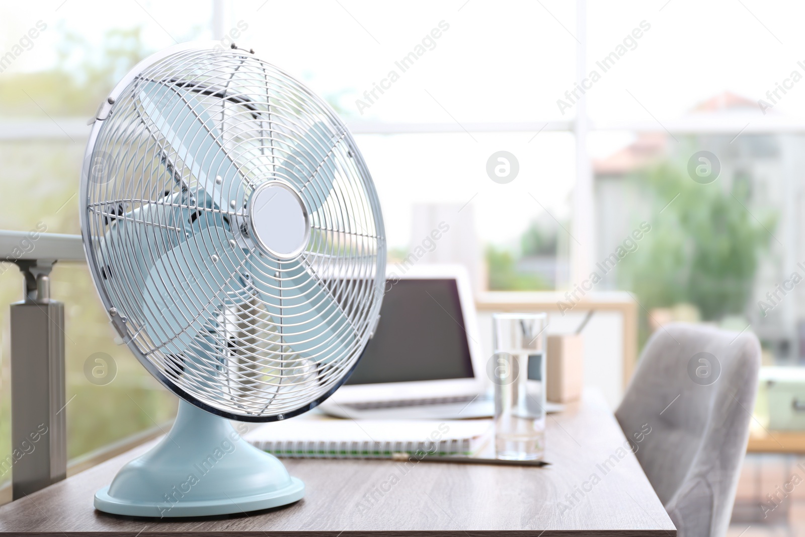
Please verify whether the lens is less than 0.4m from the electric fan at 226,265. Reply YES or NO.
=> NO
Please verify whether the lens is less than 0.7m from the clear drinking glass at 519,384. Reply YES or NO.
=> NO
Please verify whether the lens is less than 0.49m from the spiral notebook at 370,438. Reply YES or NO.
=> NO
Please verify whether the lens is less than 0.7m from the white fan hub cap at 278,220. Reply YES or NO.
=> NO
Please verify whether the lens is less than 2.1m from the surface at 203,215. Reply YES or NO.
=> YES
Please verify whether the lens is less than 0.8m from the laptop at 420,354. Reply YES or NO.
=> NO
